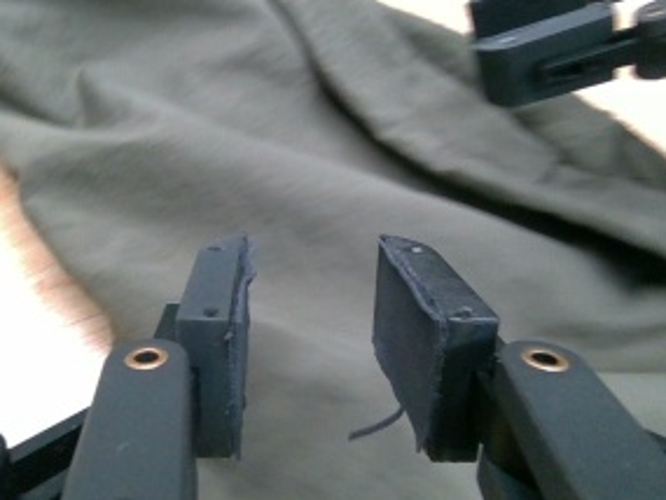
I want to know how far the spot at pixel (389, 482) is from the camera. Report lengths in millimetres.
154 mm
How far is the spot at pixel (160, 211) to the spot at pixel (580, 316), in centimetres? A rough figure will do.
16 cm
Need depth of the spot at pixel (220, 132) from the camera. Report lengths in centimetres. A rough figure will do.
19 cm
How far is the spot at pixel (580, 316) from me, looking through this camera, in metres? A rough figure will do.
0.21 m
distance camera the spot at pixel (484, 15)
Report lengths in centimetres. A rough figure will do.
19 cm
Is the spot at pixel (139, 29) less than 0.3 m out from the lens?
yes
